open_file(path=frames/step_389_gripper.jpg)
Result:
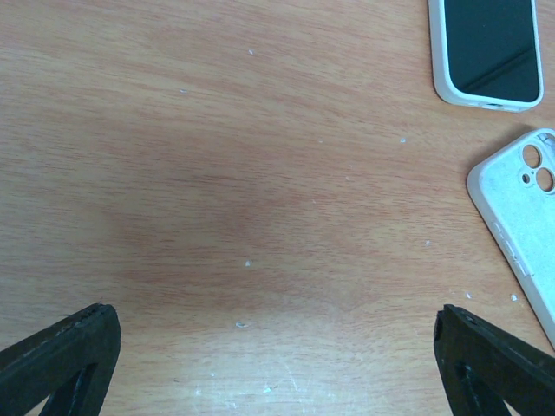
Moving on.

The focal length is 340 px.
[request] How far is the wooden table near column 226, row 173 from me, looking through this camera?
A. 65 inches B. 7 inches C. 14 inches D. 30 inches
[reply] B
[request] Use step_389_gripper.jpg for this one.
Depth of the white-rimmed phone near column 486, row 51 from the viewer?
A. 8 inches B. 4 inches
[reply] A
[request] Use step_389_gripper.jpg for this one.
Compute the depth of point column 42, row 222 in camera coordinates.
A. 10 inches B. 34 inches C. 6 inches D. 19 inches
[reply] C
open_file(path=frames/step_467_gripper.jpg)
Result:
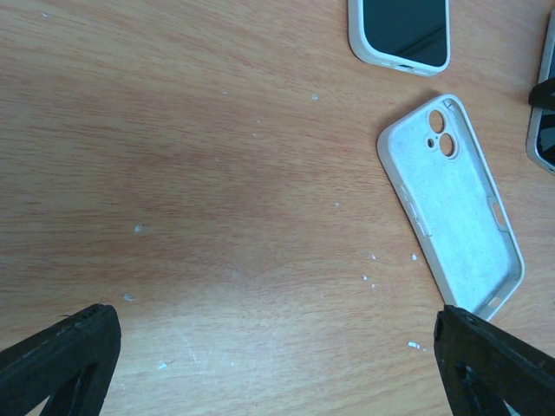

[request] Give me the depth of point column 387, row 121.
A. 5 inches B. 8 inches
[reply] B
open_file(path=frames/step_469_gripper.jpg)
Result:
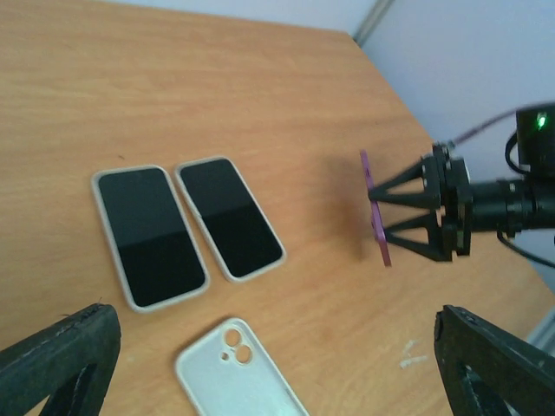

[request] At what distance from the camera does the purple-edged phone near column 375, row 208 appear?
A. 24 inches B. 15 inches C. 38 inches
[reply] B
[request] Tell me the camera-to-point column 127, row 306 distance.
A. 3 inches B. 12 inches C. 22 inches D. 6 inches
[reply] B
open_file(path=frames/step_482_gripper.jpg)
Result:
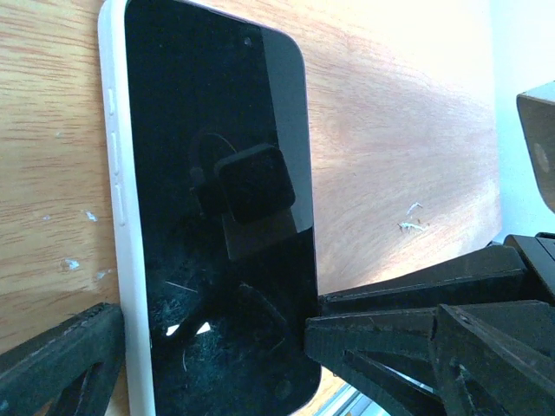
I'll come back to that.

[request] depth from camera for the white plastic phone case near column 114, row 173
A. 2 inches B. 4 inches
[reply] B
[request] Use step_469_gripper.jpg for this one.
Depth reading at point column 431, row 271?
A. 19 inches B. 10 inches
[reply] A
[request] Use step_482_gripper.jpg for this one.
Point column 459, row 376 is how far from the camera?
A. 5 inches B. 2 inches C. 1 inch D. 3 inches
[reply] D
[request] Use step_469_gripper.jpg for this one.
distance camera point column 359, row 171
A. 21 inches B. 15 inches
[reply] A
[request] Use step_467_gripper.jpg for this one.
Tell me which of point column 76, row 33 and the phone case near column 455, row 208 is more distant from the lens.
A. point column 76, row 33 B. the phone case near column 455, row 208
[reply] B
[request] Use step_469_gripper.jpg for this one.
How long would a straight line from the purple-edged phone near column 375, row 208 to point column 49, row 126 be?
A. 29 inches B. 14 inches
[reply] B
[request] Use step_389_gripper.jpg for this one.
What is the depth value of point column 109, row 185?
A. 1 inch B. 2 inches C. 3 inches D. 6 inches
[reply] D
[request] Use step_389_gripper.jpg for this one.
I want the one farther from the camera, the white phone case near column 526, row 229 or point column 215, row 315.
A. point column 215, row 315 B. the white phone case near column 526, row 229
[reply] B
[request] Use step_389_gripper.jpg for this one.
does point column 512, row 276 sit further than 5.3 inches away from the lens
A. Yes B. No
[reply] A
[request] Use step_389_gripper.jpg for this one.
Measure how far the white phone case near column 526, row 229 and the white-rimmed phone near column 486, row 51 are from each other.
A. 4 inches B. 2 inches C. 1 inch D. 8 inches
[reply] A
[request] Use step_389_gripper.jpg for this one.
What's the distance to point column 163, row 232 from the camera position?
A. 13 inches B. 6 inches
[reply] B
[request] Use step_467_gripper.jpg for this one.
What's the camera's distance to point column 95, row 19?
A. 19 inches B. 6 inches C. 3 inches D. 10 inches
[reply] B
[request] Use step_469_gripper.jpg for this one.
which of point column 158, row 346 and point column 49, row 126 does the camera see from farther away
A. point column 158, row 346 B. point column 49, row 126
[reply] B
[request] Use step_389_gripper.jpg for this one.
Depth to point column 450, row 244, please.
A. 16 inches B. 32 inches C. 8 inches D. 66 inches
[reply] C
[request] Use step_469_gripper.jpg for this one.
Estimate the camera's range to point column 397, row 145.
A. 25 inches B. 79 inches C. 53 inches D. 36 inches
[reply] A
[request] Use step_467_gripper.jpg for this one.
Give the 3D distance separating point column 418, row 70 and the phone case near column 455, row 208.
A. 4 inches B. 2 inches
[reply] A
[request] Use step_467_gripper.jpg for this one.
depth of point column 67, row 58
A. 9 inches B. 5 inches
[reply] B
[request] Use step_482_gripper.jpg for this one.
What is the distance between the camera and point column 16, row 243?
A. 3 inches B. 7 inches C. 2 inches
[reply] A
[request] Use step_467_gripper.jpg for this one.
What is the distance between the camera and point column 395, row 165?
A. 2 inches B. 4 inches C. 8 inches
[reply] C
